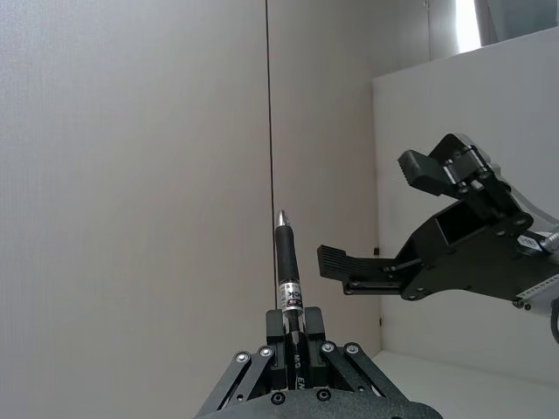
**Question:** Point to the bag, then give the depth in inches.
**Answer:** no bag visible

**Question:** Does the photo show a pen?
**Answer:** yep

